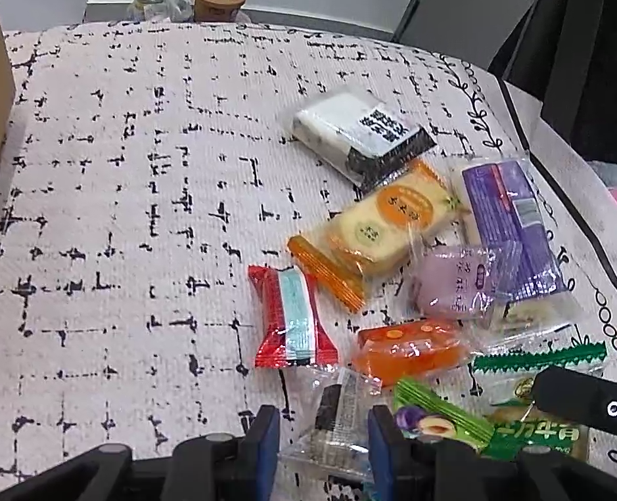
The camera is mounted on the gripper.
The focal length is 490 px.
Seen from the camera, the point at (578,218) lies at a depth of 32.7 centimeters.
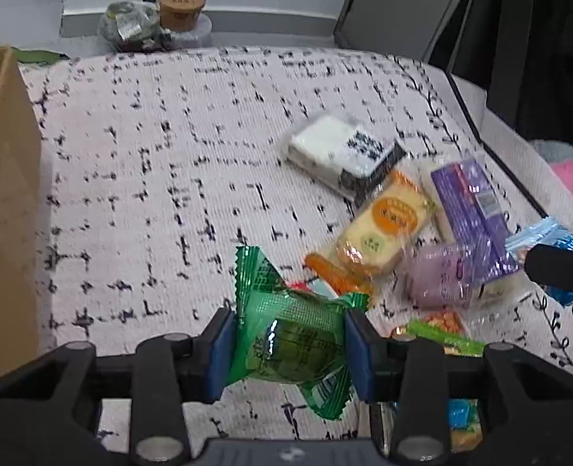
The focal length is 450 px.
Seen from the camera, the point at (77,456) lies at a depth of 5.5 centimeters.
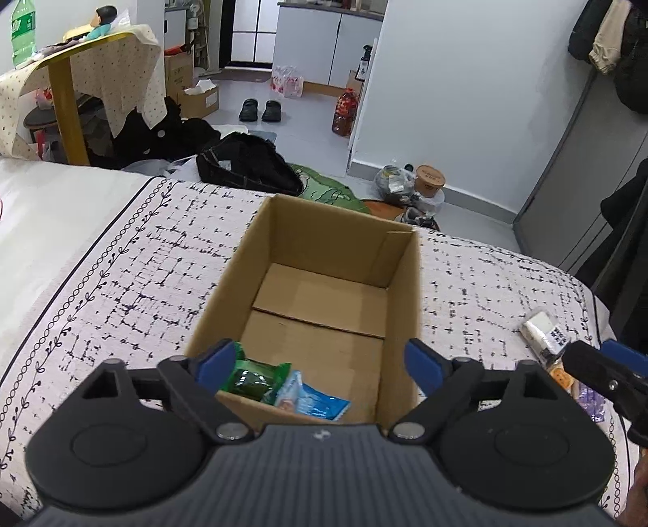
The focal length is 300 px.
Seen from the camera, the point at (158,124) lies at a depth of 107.1 centimeters.
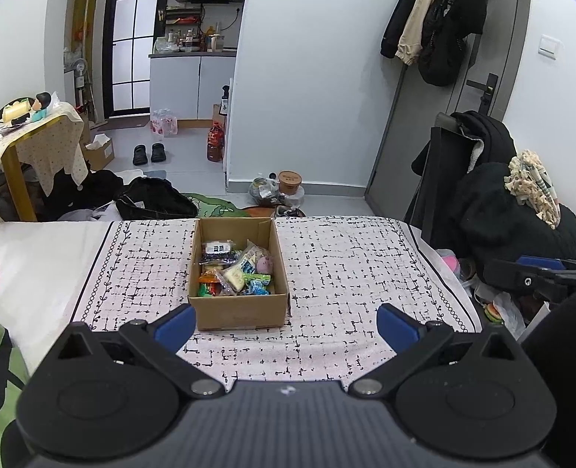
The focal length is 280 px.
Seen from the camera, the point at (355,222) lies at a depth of 73.3 centimeters.
